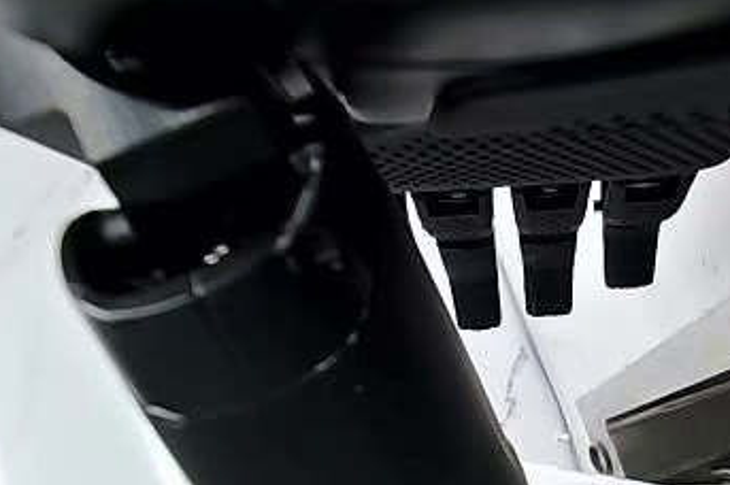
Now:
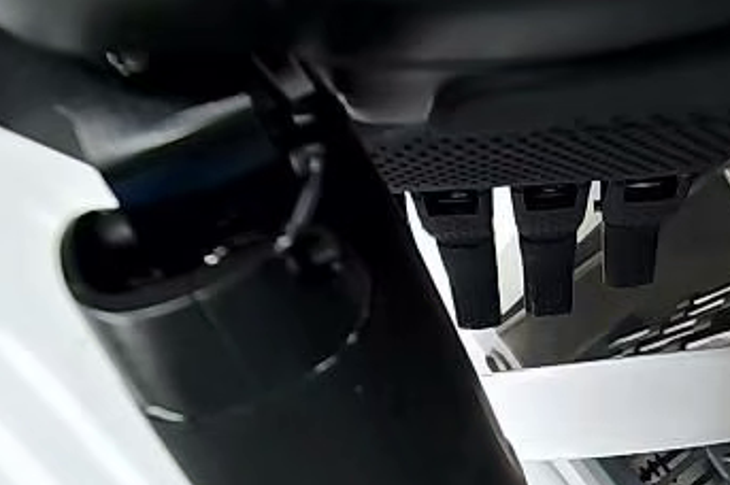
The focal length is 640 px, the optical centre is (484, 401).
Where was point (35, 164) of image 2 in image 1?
hidden
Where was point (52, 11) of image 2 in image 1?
on the gripper
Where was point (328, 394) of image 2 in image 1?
on the gripper
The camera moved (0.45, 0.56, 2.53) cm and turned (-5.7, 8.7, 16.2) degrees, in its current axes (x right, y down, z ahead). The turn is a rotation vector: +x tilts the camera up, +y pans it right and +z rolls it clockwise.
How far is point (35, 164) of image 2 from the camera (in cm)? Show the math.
Match in image 1: hidden, so can't triangulate
Depth by eye ≈ 52.4 cm
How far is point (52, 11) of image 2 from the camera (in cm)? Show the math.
Match in image 1: it moves with the camera, so can't triangulate
Depth by eye ≈ 4.5 cm
